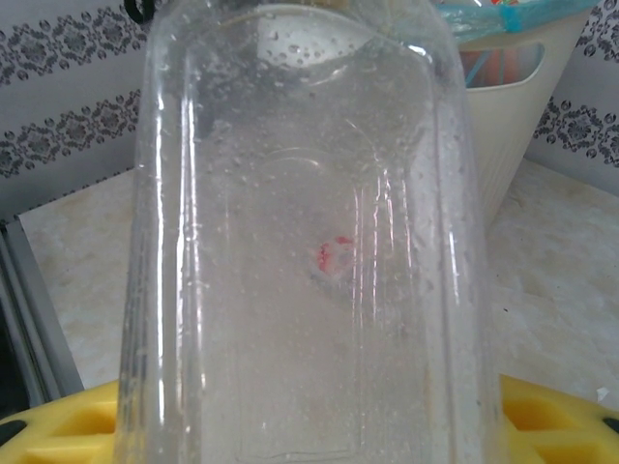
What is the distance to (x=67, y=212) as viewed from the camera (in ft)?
1.976

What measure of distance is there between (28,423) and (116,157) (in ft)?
2.474

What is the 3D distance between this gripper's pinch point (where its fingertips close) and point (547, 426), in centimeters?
5.0

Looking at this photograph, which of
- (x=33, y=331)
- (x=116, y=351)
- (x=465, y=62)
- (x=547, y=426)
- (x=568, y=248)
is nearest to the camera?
(x=547, y=426)

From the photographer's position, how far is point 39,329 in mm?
454

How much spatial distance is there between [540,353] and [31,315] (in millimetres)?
589

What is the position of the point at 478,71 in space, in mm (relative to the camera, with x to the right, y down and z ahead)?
(123, -121, 275)

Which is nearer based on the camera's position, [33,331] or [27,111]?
[33,331]

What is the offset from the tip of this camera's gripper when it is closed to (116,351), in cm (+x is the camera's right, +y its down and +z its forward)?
(-21.3, 9.1, 32.1)

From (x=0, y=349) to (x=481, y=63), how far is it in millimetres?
548

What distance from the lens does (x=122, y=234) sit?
1.822ft

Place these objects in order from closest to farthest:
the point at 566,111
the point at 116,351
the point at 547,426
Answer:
the point at 547,426, the point at 116,351, the point at 566,111

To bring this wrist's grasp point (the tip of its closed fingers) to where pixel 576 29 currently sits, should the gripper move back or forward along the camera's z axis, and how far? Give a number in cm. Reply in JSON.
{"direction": "forward", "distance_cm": 18.6}

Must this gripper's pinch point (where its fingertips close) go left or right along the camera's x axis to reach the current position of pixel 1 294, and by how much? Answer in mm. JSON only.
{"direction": "left", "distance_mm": 401}

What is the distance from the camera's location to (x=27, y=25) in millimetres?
545

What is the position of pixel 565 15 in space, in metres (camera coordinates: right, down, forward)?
(0.170, -0.147, 0.251)

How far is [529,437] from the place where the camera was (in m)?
0.059

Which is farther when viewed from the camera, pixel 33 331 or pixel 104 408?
pixel 33 331

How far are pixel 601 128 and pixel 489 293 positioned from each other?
1.056 ft

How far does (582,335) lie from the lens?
39.7 centimetres

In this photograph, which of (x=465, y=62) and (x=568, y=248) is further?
(x=568, y=248)

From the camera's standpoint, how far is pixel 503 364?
14.92 inches

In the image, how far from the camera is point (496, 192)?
38.9 centimetres

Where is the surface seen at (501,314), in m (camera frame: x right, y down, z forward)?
(0.214, 0.088, 0.422)

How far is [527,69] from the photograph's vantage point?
0.284m

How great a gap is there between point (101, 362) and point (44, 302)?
5.70 inches

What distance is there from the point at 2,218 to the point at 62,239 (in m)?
0.187
